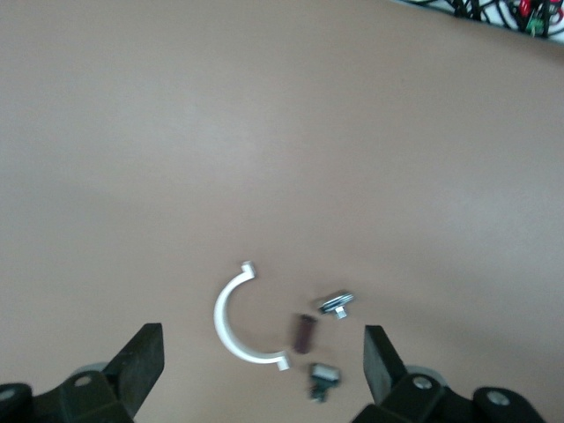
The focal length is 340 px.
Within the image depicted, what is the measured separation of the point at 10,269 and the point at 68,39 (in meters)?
0.447

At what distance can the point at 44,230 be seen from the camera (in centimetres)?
64.1

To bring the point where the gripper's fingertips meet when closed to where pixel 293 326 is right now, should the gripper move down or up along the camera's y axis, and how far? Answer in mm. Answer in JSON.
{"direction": "down", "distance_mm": 137}

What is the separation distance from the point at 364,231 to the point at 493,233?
21.4cm

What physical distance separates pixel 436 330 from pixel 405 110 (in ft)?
1.242

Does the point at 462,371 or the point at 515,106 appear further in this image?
the point at 462,371

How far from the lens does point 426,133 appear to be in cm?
56.5

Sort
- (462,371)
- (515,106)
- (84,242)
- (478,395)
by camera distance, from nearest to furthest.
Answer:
(478,395) → (515,106) → (462,371) → (84,242)

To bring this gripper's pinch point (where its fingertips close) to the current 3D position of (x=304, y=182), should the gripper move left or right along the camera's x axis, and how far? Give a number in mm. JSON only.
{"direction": "right", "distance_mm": 44}

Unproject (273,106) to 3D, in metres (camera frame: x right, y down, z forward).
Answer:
(-0.019, -0.187, 0.585)

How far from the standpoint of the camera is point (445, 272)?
57.9 cm

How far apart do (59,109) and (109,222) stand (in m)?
0.226

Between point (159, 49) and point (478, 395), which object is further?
point (159, 49)

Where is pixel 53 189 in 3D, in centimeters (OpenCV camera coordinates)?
(-43.3, -4.9, 63.4)

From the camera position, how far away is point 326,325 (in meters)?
0.605

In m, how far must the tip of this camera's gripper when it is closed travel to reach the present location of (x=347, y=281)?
0.451

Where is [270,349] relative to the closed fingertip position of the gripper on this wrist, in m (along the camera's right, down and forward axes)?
(-0.016, 0.181, 0.453)

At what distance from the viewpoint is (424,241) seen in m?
0.579

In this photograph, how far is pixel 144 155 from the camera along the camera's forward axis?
0.613 metres

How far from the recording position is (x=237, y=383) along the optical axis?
2.062 feet

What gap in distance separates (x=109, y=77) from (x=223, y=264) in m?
0.393

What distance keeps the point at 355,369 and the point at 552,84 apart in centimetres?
57.4

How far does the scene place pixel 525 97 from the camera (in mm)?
547

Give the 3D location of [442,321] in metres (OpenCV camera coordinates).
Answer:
(0.273, 0.183, 0.586)

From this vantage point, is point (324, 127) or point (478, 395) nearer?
point (478, 395)

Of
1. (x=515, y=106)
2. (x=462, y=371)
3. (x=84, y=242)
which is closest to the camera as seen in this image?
(x=515, y=106)

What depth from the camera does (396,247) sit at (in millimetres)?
584
